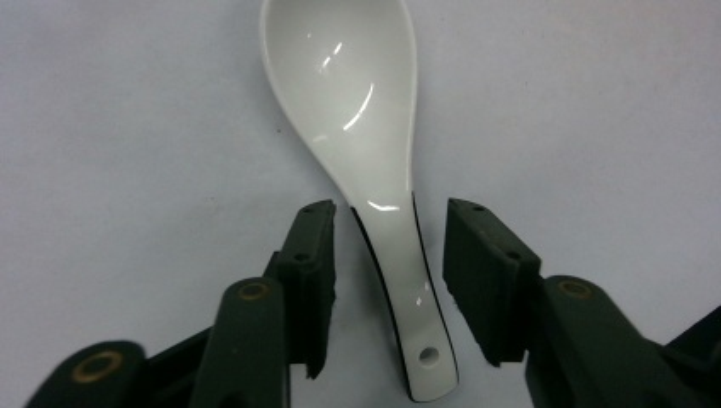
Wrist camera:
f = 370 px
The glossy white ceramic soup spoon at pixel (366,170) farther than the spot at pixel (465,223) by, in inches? 0.9
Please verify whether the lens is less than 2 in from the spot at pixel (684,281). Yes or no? No
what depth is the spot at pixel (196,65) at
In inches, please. 4.4
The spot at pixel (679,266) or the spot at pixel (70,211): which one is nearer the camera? spot at pixel (70,211)
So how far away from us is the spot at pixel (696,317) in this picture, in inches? 5.2
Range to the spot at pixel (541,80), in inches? 4.9
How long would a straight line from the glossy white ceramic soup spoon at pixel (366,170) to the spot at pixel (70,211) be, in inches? 3.5
